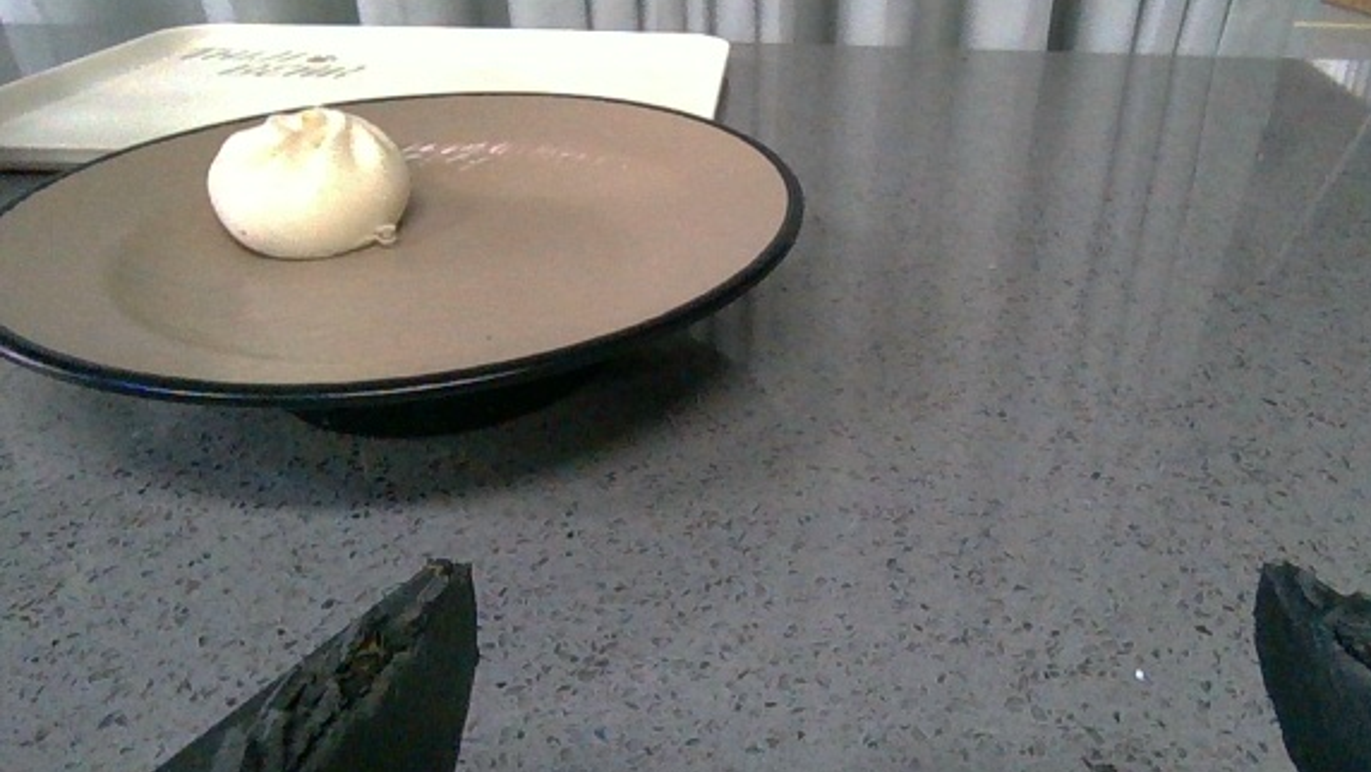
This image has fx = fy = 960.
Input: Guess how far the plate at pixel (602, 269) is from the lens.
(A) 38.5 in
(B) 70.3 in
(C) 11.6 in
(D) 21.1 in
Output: (C)
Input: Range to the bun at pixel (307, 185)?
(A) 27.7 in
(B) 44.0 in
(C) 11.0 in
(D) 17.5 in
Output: (C)
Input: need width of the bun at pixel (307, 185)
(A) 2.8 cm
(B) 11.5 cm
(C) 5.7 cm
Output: (C)
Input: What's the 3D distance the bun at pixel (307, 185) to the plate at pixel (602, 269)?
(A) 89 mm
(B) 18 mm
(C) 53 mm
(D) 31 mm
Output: (A)
